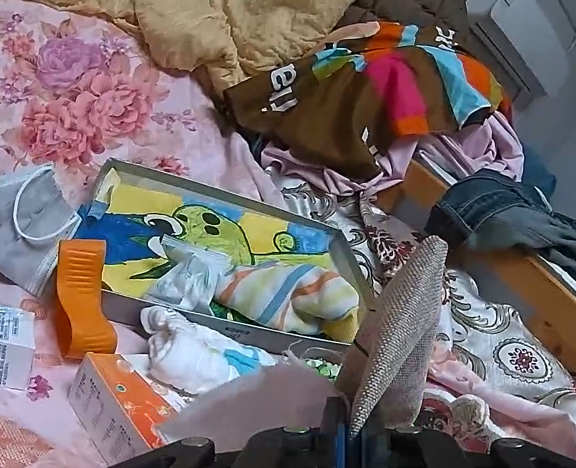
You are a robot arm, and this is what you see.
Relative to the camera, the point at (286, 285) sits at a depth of 48.1 centimetres.
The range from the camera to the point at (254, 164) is 78.7 centimetres.
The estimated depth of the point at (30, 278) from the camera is 35.1 centimetres.
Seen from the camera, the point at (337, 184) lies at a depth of 77.0 centimetres.
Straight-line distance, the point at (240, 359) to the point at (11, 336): 18.9 centimetres.
